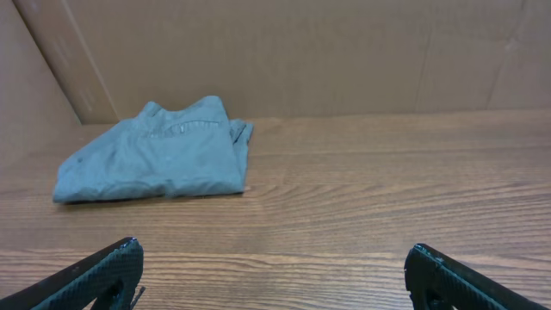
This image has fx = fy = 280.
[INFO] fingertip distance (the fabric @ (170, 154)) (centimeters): 38.1
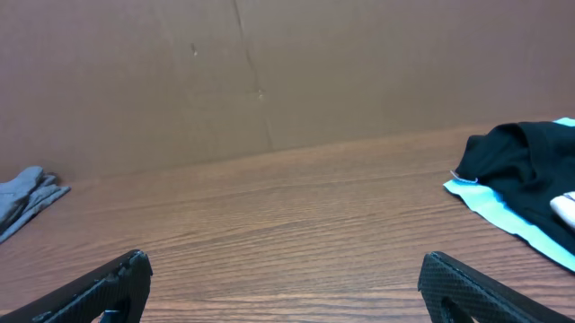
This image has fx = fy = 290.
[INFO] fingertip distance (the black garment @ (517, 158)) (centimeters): 40.6
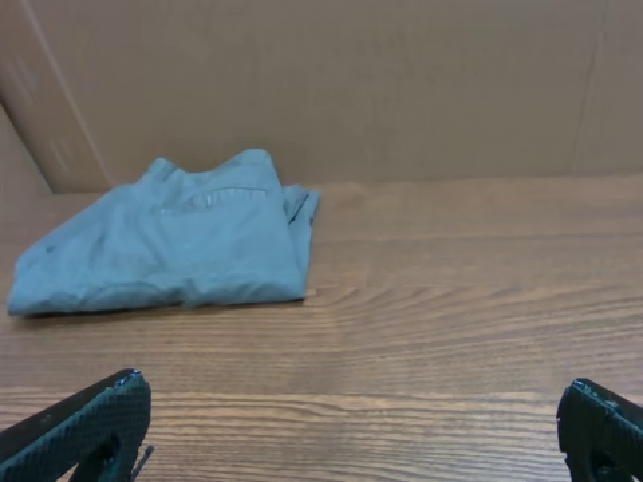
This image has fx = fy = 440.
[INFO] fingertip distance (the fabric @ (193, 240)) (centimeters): 38.0
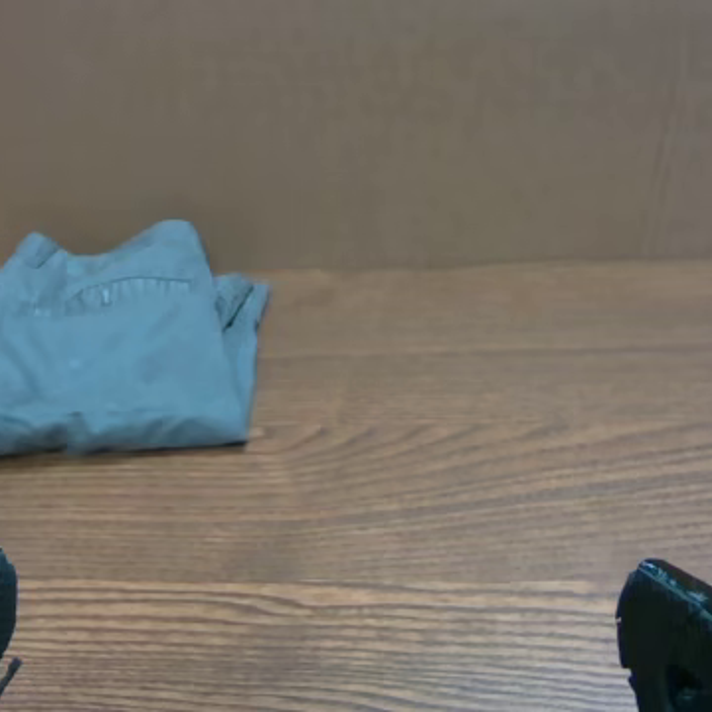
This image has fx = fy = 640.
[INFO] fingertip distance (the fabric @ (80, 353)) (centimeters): 38.3
